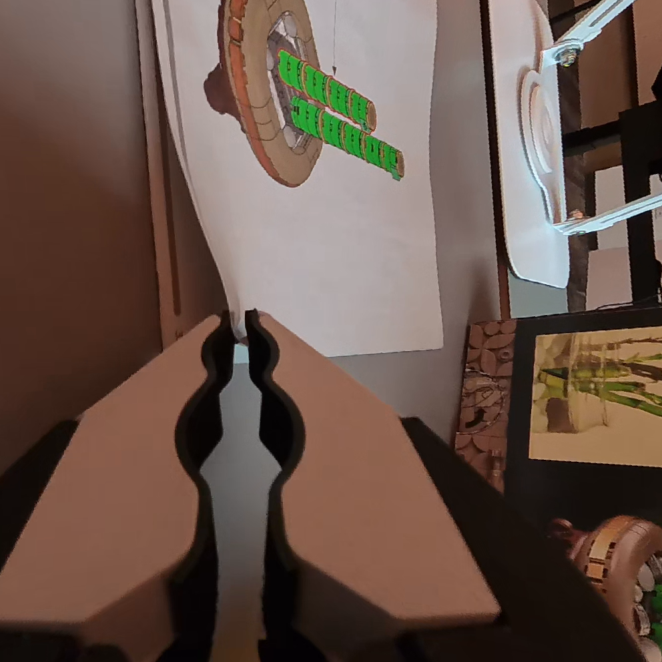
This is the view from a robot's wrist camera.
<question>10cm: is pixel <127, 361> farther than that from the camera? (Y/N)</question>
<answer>Y</answer>
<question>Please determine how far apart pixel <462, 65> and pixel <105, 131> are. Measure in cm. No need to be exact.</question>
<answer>27cm</answer>
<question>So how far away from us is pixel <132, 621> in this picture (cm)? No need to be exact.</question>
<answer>6cm</answer>
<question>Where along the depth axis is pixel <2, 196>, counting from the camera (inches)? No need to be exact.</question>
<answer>4in</answer>
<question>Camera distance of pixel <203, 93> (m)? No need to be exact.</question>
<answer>0.16m</answer>
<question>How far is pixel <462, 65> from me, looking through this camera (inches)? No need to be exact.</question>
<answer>13in</answer>
